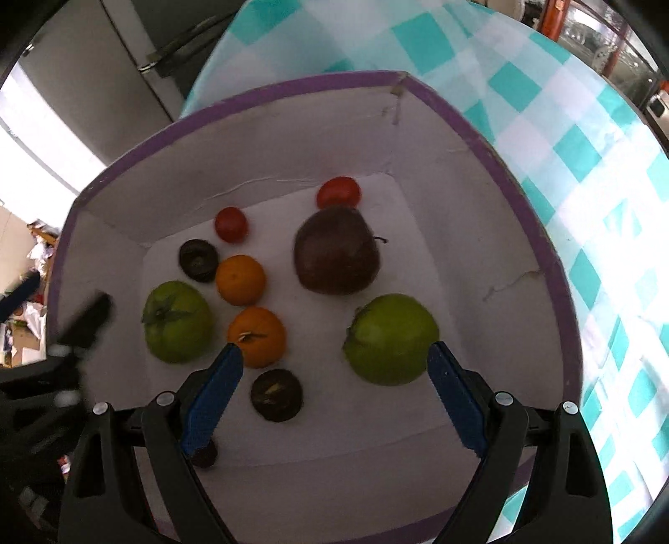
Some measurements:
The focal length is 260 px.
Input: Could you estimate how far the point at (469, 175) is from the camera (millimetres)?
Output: 139 mm
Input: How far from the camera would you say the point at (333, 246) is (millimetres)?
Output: 156 mm
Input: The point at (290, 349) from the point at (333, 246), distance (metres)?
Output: 0.095 m
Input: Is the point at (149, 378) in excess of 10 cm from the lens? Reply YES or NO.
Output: YES
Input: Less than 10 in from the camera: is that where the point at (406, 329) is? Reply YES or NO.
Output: YES
